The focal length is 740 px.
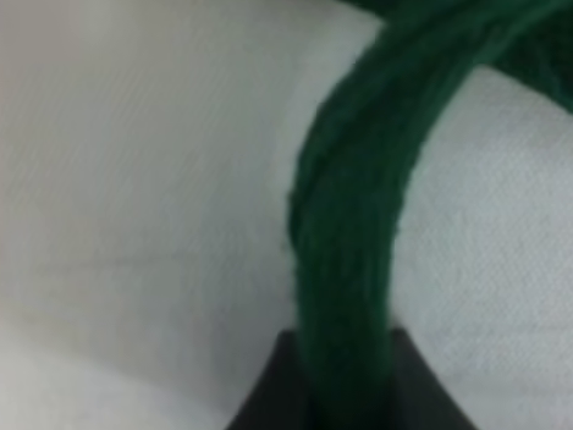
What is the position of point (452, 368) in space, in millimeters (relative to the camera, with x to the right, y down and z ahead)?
(29, 26, 127)

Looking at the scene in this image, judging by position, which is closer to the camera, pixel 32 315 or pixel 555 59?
pixel 555 59

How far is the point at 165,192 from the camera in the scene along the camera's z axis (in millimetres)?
121

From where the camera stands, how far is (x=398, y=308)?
12.4 cm

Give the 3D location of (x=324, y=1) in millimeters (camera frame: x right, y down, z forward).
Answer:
(6, -32, 111)

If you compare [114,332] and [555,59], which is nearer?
[555,59]

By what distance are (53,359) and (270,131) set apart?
57mm

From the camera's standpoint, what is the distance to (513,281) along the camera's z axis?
12.1 cm

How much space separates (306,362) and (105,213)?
42 millimetres

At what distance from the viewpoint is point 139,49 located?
0.111 meters

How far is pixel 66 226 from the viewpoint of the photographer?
12.5 cm

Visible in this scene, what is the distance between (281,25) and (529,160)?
1.72 inches

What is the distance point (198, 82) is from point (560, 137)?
0.184ft

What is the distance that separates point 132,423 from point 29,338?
2.4cm

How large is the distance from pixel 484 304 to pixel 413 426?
0.039 meters

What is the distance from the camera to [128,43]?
0.365ft

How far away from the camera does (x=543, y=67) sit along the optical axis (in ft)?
0.353

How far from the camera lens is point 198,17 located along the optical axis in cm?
11.0

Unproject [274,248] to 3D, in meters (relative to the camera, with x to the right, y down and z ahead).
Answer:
(-0.002, 0.006, 0.123)

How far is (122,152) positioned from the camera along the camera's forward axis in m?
0.119
